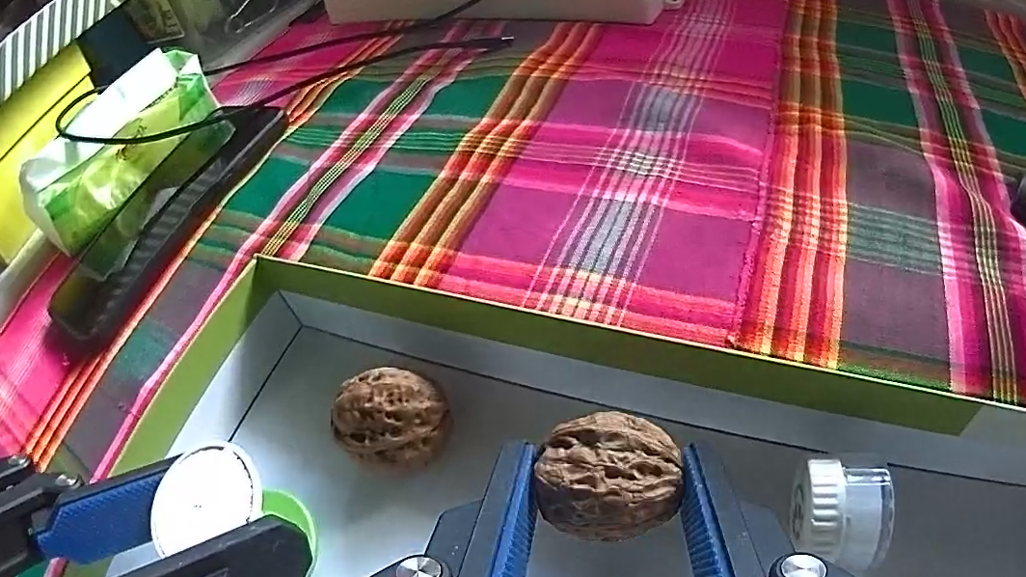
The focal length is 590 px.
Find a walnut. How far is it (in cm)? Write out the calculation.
Location: (608, 469)
Edge pixels: (533, 476), (681, 476)
Size in pixels = 681 - 533 = 148 px
Actual size ≈ 2.8 cm
Depth = focal length × actual size / size in pixels = 590 × 2.8 / 148 = 11.2 cm
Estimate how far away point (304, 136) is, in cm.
27.4
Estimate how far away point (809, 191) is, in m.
0.21
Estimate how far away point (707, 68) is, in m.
0.27
